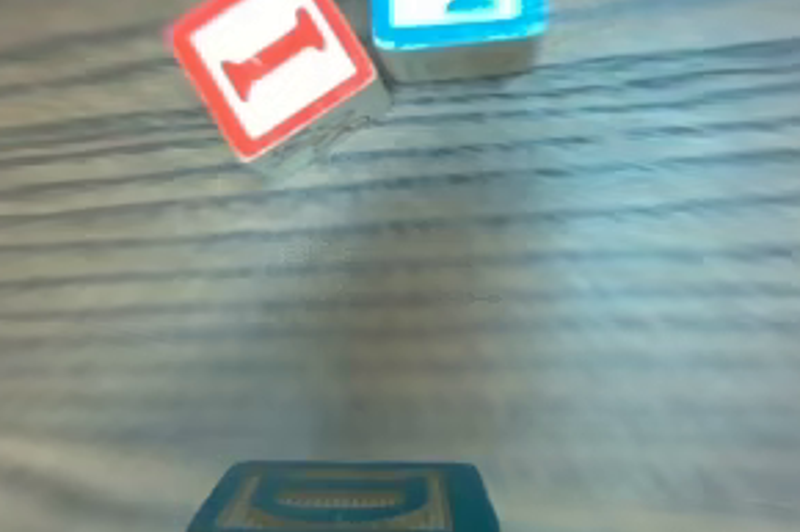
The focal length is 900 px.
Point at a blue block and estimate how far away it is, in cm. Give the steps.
Location: (280, 500)
Opposite edges: (208, 500), (489, 500)
Apparent size = 489 - 208 = 281 px
True size ≈ 3.1 cm
Depth = focal length · true size / apparent size = 900 · 3.1 / 281 = 9.9 cm
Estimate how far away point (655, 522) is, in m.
0.184
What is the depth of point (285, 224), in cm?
19.4
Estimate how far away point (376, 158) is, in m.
0.191
